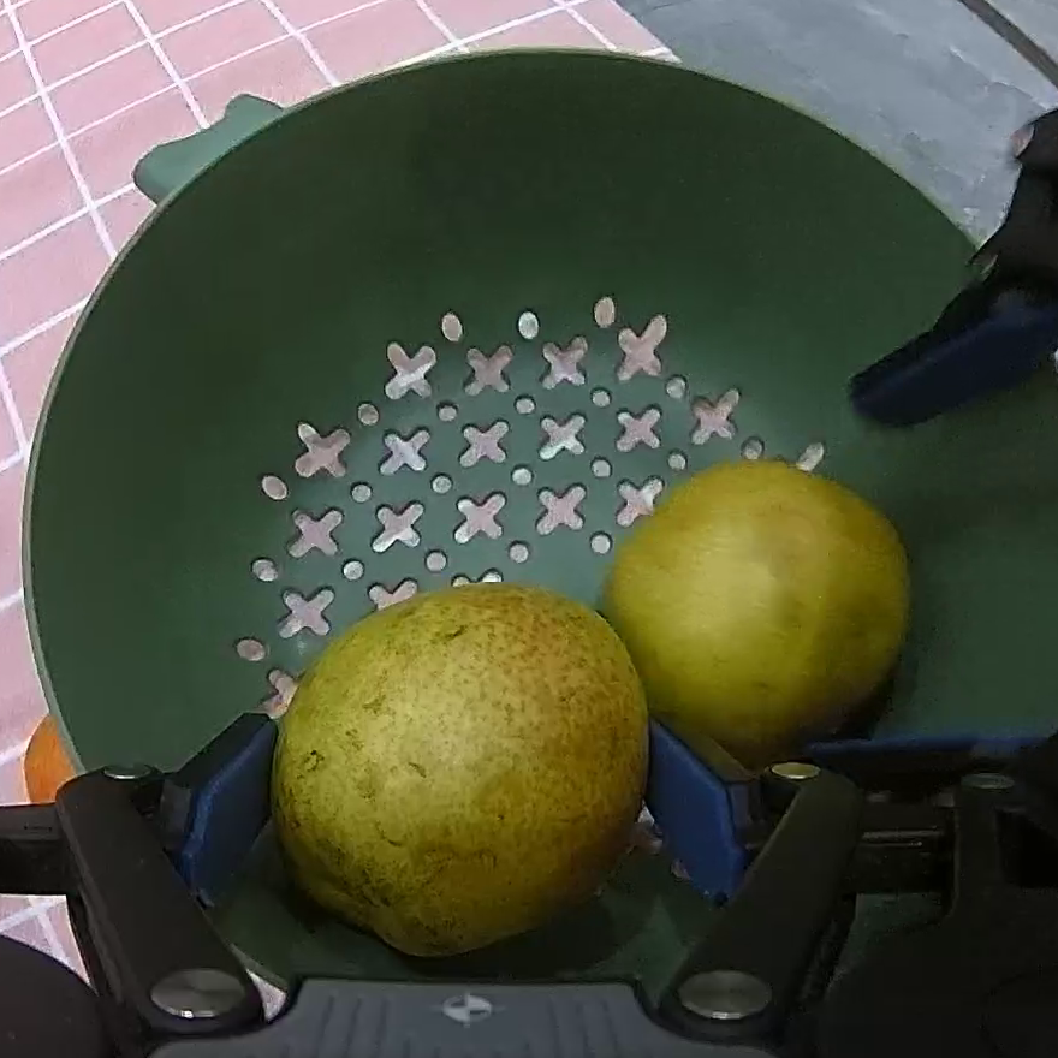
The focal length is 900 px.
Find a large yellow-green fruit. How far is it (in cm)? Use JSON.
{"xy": [463, 744], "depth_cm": 12.2}
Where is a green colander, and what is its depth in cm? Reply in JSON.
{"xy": [423, 326], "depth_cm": 22.0}
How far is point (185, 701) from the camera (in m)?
0.159
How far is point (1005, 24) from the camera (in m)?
0.908
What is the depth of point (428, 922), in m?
0.123
